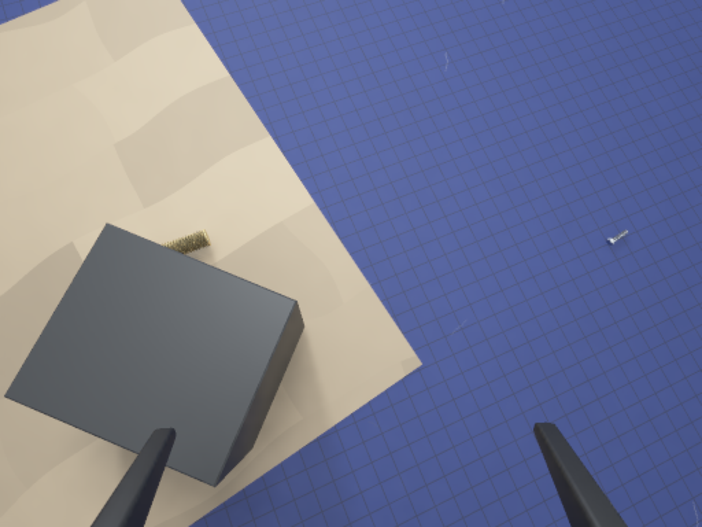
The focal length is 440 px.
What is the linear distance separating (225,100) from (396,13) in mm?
156

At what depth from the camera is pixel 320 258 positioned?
29.9cm

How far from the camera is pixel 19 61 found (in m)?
0.321

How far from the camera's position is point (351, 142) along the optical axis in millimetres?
323

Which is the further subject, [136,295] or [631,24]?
[631,24]

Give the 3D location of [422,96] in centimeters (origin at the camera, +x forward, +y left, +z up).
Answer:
(33.7, -5.5, 12.7)

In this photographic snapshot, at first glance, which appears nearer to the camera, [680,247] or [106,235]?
[106,235]

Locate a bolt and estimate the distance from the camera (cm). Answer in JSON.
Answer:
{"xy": [616, 238], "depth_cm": 31.4}

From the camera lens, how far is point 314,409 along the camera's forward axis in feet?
0.900

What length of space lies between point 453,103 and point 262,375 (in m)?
0.256

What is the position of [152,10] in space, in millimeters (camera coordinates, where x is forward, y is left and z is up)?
(340, 152, 195)

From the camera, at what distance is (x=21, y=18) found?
12.99 inches

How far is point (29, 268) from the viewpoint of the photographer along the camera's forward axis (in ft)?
0.933

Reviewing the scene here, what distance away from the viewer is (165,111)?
1.045ft

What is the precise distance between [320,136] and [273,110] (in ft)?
0.131

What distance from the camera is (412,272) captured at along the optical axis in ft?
0.989

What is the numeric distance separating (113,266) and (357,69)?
238mm

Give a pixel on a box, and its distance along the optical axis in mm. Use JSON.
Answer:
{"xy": [162, 354], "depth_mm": 181}

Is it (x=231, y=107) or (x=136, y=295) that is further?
(x=231, y=107)
